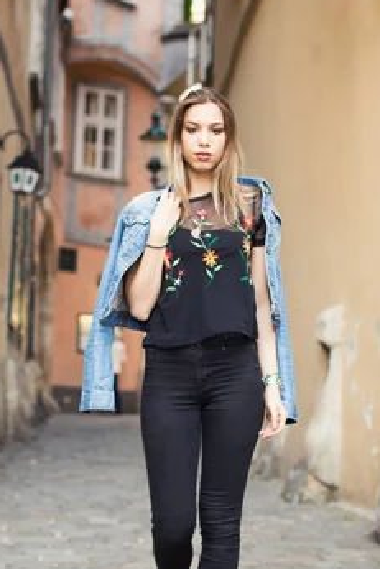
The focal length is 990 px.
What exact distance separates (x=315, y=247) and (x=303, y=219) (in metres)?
0.46

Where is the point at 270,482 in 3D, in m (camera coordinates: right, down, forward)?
(0.70, 1.72, 8.50)

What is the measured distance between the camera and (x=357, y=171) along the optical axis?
22.9ft

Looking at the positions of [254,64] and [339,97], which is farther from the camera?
[254,64]

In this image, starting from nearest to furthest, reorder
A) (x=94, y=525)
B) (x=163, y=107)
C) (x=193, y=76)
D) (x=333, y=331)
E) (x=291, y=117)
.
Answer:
(x=94, y=525)
(x=333, y=331)
(x=291, y=117)
(x=193, y=76)
(x=163, y=107)

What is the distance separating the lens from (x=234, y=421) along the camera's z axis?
2.71 metres

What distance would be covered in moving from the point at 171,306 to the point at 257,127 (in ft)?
26.4

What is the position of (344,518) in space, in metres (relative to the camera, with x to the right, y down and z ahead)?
(0.98, 1.48, 6.18)

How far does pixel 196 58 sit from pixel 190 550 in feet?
51.2

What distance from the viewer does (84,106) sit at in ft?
74.7

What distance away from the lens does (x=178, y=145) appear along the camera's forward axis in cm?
289

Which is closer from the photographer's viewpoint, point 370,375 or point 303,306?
point 370,375

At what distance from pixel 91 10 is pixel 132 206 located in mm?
20012

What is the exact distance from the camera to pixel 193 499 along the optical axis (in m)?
2.72

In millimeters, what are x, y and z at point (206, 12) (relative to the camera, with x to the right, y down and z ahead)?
(259, -4288, 15918)

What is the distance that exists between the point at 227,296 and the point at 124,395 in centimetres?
1961

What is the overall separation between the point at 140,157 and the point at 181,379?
20.8 m

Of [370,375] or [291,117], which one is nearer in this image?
[370,375]

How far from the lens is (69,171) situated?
22.3 meters

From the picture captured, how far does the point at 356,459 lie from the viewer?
6.56 meters

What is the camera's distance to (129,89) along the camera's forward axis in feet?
76.3

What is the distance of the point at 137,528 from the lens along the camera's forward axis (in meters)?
5.81

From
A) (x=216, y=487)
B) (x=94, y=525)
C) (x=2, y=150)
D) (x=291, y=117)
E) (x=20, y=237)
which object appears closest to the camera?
(x=216, y=487)
